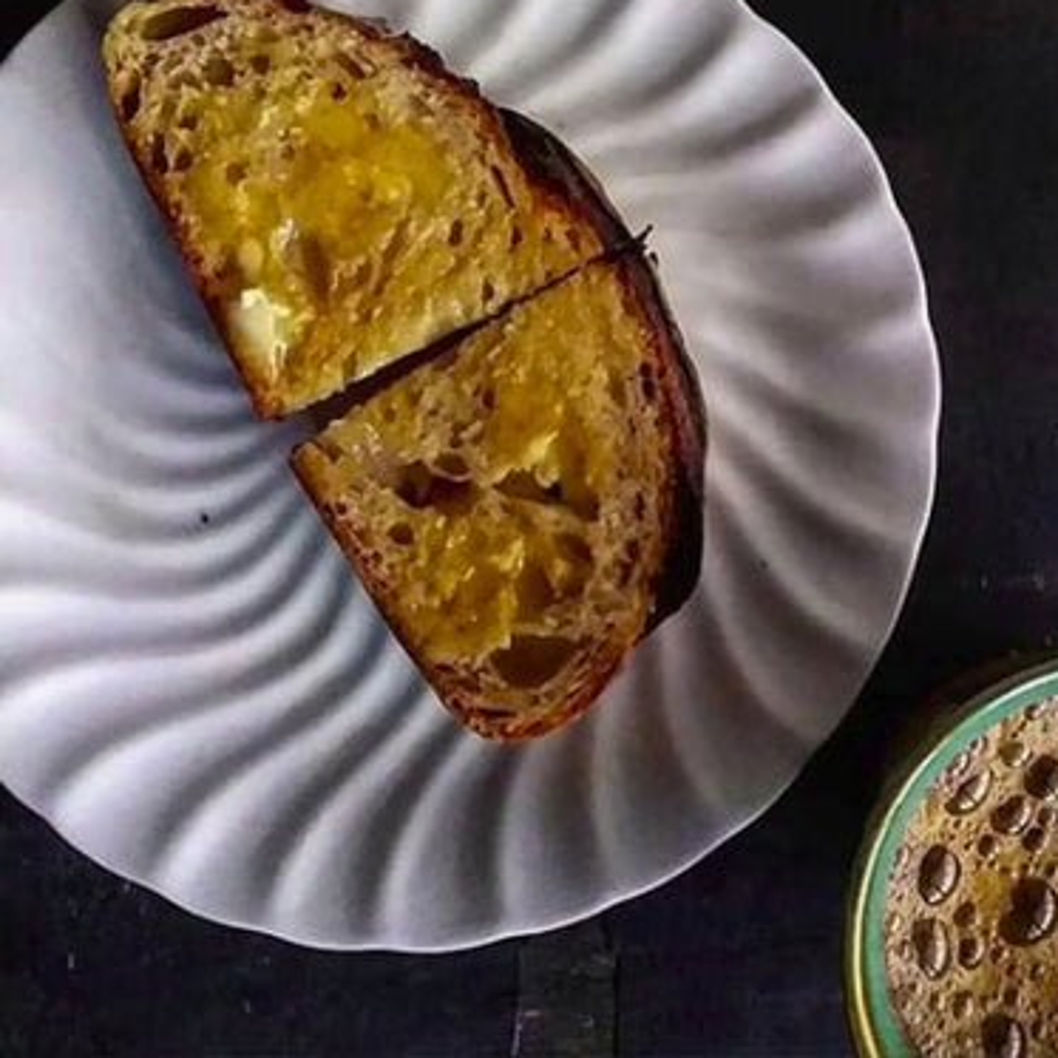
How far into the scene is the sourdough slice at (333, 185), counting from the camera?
Roughly 70.1 centimetres

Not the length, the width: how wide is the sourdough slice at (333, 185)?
Roughly 7.3 centimetres

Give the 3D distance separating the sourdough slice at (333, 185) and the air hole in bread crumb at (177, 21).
Roughly 4.7 centimetres

